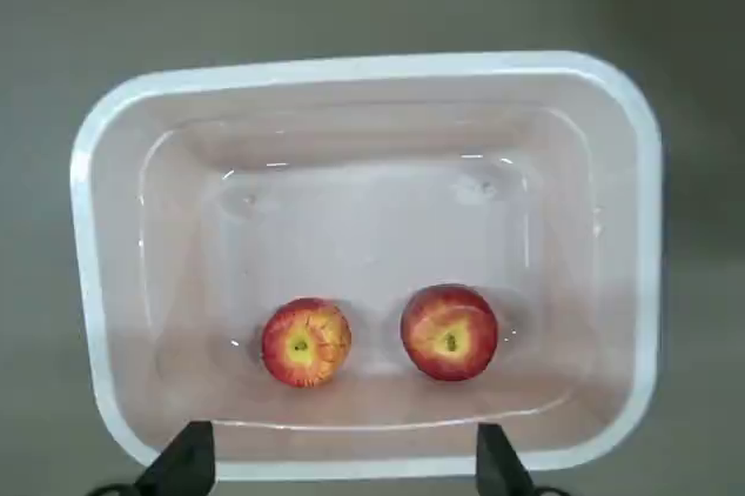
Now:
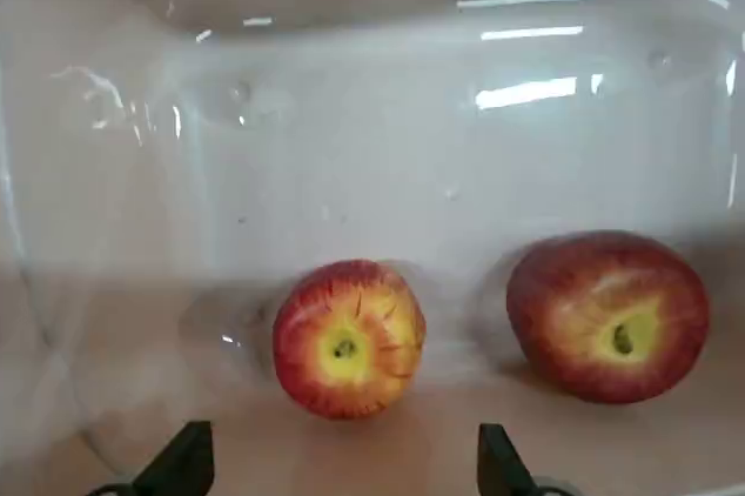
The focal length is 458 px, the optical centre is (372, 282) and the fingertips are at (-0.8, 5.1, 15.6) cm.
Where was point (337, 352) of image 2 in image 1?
[296, 347]
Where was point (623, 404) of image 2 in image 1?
[456, 381]
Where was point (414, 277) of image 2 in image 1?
[347, 309]
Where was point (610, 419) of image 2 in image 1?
[452, 391]
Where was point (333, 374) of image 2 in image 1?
[293, 359]
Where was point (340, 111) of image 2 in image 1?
[307, 212]
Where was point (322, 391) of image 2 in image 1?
[287, 369]
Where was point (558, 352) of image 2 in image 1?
[416, 350]
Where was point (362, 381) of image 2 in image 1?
[309, 364]
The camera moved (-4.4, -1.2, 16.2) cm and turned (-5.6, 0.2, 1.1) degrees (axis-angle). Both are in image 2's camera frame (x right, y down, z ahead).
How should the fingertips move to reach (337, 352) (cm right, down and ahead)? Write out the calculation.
Match in image 1: (296, 347)
Lens distortion: small
Without the rotation = (296, 347) rotated by (5.6, -0.2, -1.1) degrees = (296, 303)
Shift in y = 303 − 352 = -49 px
Pixels from centre = 303 − 282 = 21 px
Depth = (focal length × move down − pixels from centre × move ahead) / shift = (458 × (-1.2) − 21 × 16.2) / (-49) = (-549.6 − 340.2) / (-49) = -889.8 / (-49) = 18.2 cm
Right of the camera = (x − centre x) × depth / focal length = (337 − 372) × 18.2 / 458 = -1.4 cm
Down from the camera = (y − centre y) × depth / focal length = (352 − 282) × 18.2 / 458 = 2.8 cm
Offset = (right, down, depth) − fingertips = (-1.4, 2.8, 18.2) − (-0.8, 5.1, 15.6) = (-0.6, -2.3, 2.6) cm
Would the fingertips close on that exact spot? no
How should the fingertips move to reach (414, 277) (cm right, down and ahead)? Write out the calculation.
Match in image 1: (347, 309)
Lens distortion: small
Without the rotation = (347, 309) rotated by (5.6, -0.2, -1.1) degrees = (346, 265)
Shift in x = 346 − 414 = -68 px
Pixels from centre = 346 − 372 = -26 px
Depth = (focal length × move right − pixels from centre × move ahead) / shift = (458 × (-4.4) − (-26) × 16.2) / (-68) = (-2015.2 − (-421.2)) / (-68) = -1594 / (-68) = 23.4 cm
Right of the camera = (x − centre x) × depth / focal length = (414 − 372) × 23.4 / 458 = 2.1 cm
Down from the camera = (y − centre y) × depth / focal length = (277 − 282) × 23.4 / 458 = -0.3 cm
Offset = (right, down, depth) − fingertips = (2.1, -0.3, 23.4) − (-0.8, 5.1, 15.6) = (2.9, -5.4, 7.8) cm
Would the fingertips close on that exact spot? no
